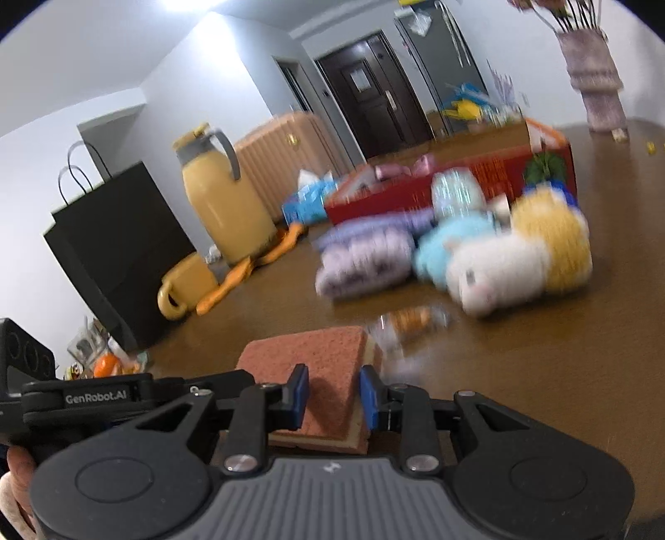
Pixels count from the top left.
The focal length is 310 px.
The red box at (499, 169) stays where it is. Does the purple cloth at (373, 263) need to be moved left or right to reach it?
Right.
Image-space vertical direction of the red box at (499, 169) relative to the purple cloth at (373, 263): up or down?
Up.
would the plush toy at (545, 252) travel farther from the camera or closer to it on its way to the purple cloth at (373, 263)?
Farther.
